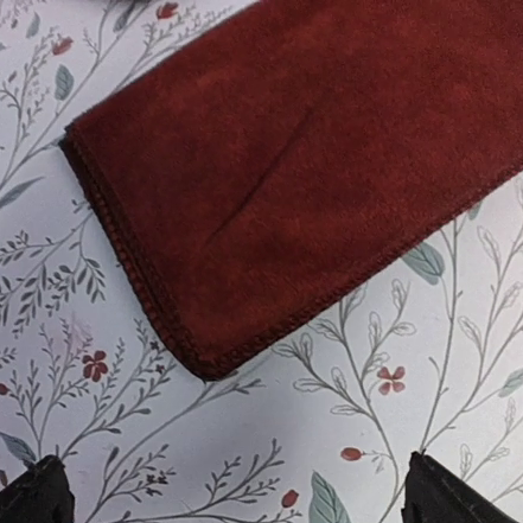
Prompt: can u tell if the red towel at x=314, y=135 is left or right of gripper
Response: right

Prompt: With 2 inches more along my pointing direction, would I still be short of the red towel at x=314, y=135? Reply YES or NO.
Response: YES

